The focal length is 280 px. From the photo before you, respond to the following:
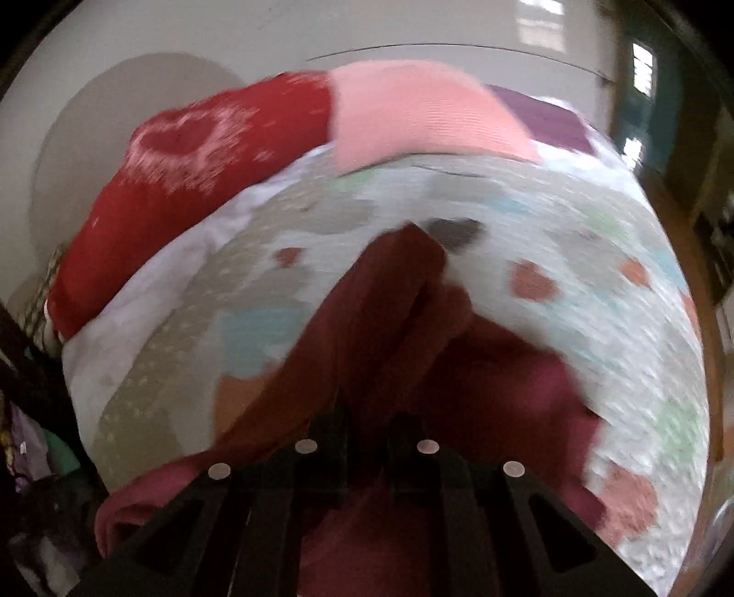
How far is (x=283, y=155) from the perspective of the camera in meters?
0.518

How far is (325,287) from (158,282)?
11.36 inches

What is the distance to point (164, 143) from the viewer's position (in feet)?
1.242

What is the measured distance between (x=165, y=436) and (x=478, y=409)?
0.906 ft

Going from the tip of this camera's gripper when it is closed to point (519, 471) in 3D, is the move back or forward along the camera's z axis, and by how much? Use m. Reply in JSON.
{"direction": "back", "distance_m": 0.065}

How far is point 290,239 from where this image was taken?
1.162 ft

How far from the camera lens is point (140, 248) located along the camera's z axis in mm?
393

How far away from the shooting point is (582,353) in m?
0.189

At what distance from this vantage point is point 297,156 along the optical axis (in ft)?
1.784

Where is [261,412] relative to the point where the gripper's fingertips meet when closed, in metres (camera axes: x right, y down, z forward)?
(-0.061, 0.020, 0.025)

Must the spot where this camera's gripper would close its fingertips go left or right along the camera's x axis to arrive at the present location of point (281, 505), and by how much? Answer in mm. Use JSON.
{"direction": "left", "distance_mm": 20}

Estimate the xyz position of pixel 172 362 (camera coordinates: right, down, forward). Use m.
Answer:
(-0.214, 0.051, 0.263)

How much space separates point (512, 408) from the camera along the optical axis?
0.140 metres

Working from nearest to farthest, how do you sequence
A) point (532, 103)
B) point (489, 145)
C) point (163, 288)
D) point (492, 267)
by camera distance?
point (492, 267) < point (163, 288) < point (489, 145) < point (532, 103)

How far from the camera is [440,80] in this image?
37.7 cm

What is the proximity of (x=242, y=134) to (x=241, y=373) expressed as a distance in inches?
19.14

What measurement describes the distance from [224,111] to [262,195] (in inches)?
10.86

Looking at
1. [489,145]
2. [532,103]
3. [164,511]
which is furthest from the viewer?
[532,103]

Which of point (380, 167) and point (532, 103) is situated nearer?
point (380, 167)

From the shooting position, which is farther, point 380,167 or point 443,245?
point 380,167

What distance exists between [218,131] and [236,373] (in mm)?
500

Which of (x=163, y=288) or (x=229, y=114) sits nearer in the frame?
(x=163, y=288)

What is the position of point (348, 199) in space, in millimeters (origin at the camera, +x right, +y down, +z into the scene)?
(-20, -171, 383)

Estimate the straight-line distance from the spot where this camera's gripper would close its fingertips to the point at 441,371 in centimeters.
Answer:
5.3

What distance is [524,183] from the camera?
352mm

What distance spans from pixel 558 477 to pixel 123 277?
0.652m

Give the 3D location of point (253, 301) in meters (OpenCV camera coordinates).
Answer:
(-0.120, -0.017, 0.297)
